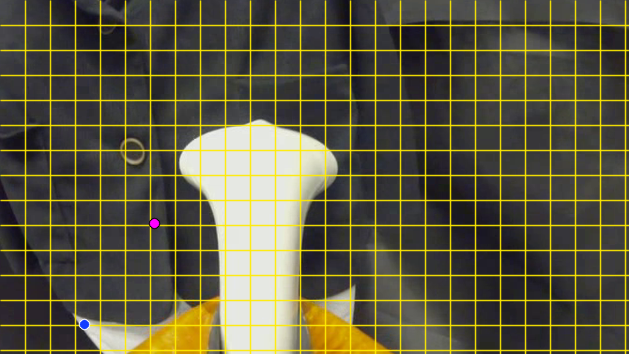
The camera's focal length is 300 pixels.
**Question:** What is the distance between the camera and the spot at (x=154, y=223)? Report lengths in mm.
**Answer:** 235mm

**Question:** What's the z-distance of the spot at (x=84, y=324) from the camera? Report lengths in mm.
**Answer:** 232mm

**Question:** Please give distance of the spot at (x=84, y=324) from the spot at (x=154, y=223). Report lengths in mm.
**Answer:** 194mm

